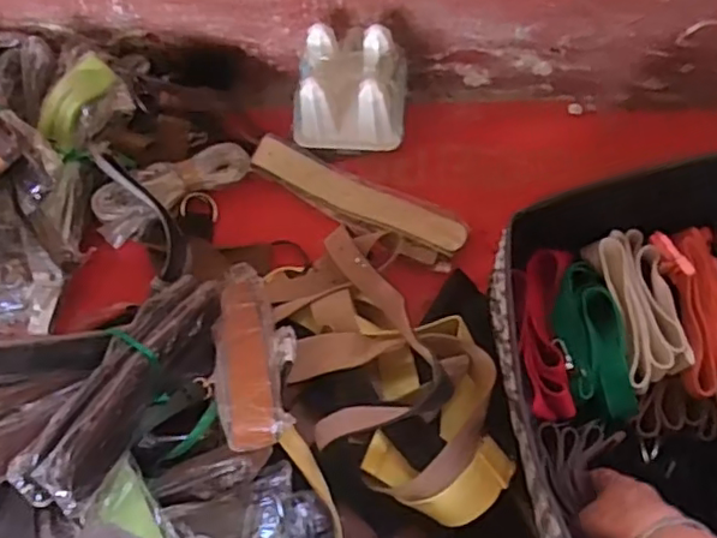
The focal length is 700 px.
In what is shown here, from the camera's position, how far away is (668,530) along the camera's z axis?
445 millimetres

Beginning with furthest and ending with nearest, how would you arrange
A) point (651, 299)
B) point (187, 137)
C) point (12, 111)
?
point (187, 137) > point (12, 111) > point (651, 299)

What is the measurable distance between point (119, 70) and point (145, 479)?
465 millimetres

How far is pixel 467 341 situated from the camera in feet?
2.221

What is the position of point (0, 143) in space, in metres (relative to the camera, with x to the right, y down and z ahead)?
(-0.357, -0.125, 0.700)

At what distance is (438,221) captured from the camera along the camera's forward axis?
0.764 metres

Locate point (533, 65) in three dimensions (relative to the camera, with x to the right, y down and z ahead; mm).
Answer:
(206, -239, 825)

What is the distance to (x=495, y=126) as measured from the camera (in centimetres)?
84.9

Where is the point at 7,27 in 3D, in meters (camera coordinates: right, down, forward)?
(-0.425, -0.293, 0.851)

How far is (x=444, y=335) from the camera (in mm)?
650

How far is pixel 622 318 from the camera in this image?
0.627 metres

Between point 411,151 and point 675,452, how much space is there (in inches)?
16.58

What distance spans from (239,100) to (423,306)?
14.81 inches

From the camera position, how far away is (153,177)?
0.774 m

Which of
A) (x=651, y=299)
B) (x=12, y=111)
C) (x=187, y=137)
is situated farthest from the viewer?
(x=187, y=137)

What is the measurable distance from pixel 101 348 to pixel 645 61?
2.166 ft

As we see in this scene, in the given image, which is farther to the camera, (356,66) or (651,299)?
(356,66)

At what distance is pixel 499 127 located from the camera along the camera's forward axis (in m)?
0.848

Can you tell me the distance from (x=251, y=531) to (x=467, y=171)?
476 millimetres

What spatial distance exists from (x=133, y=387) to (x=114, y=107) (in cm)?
35.6

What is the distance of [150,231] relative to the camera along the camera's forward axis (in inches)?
30.00

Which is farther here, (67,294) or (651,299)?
(67,294)

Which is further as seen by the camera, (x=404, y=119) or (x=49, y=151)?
(x=404, y=119)
